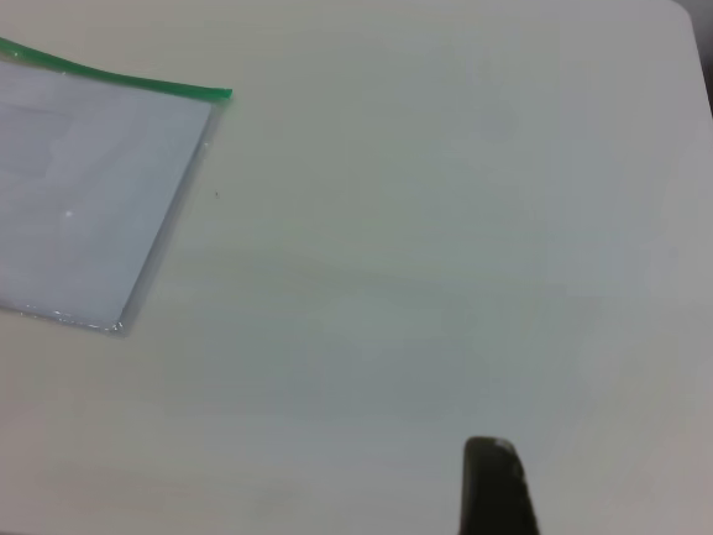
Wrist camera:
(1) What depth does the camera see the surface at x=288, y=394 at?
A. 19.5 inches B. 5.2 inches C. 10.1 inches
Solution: A.
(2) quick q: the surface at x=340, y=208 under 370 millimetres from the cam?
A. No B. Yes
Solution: A.
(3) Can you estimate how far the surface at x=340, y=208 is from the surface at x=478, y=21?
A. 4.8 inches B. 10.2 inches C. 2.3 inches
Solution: B.
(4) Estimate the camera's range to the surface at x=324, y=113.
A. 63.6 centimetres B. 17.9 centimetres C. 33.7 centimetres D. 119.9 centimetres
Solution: A.
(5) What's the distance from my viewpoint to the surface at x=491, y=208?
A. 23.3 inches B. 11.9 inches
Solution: A.
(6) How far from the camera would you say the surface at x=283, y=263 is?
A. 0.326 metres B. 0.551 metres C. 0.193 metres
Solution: B.
